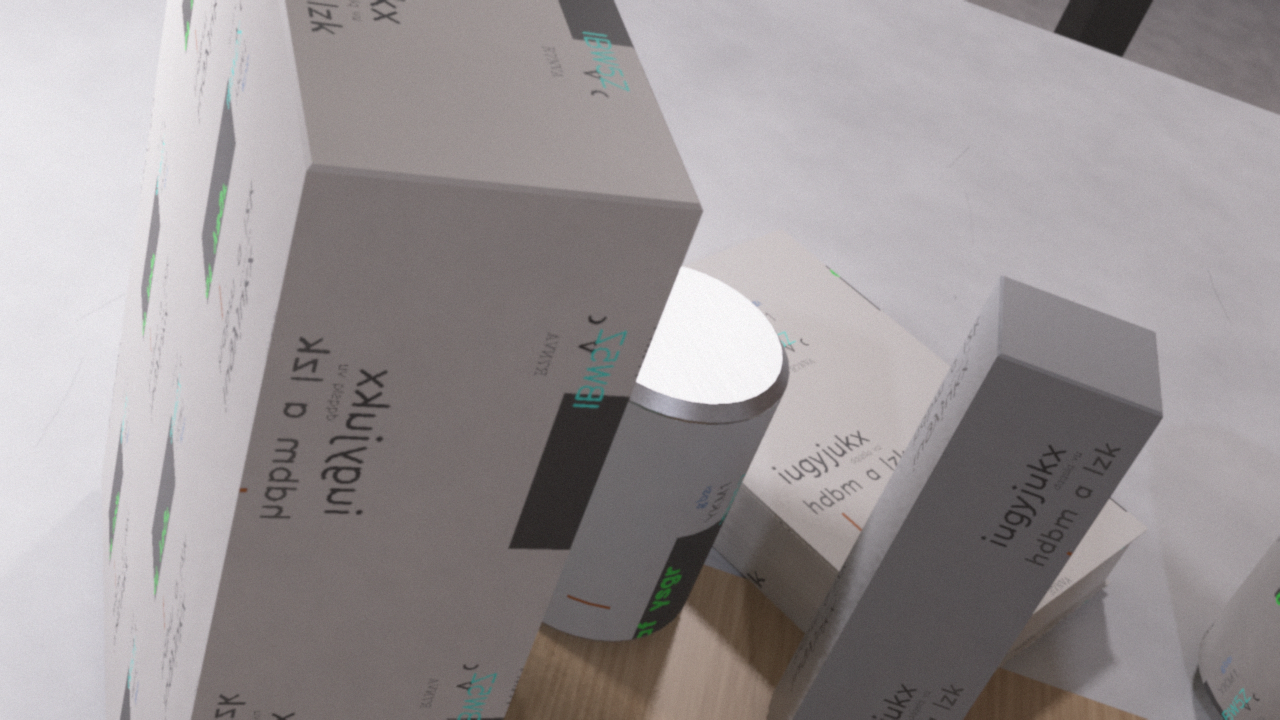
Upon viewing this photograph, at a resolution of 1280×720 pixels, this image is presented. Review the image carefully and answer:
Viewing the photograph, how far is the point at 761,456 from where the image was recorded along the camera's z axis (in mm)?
616

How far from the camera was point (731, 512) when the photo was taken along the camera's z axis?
0.609 metres

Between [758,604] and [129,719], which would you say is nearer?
[129,719]

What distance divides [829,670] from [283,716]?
0.721 feet

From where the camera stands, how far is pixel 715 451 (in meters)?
0.514

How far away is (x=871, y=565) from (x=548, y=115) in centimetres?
25.2

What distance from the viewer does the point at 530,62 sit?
28.4cm

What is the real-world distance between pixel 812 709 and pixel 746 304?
5.06 inches

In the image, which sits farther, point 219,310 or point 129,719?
point 129,719

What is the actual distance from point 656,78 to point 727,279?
0.212 m

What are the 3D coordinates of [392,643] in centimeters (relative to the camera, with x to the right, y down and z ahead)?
(-4.7, 5.3, 32.2)

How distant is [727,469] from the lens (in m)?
0.525

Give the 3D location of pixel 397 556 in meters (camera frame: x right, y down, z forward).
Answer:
(-0.043, 0.035, 0.305)

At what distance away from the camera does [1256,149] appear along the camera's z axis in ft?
3.349

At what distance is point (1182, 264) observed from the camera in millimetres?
888

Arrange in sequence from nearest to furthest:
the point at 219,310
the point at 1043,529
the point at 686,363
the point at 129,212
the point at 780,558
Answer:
the point at 219,310, the point at 1043,529, the point at 686,363, the point at 780,558, the point at 129,212

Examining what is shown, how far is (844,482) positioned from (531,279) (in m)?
0.366

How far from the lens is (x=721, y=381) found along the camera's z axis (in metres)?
0.513

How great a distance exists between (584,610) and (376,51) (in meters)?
0.312

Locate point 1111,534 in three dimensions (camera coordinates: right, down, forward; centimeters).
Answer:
(17.7, 6.6, 64.2)

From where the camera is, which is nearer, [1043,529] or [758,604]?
[1043,529]

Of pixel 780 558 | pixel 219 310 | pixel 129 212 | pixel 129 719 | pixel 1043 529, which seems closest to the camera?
pixel 219 310

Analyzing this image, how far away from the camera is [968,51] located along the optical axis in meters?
1.005
